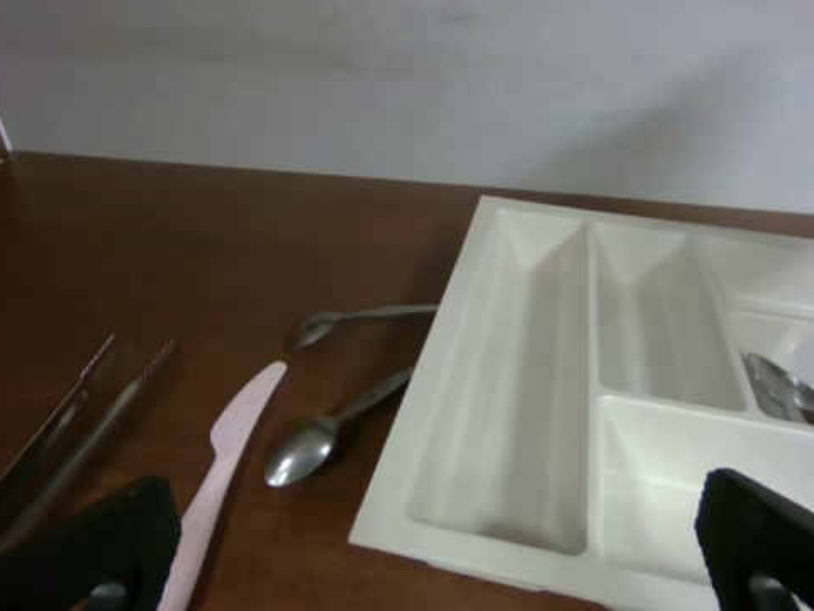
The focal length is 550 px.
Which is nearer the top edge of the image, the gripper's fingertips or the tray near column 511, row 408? The tray near column 511, row 408
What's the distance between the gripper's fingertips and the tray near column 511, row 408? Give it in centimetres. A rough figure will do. Around 25 centimetres
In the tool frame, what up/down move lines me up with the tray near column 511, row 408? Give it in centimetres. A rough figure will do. 13 centimetres down
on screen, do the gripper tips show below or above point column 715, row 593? Above
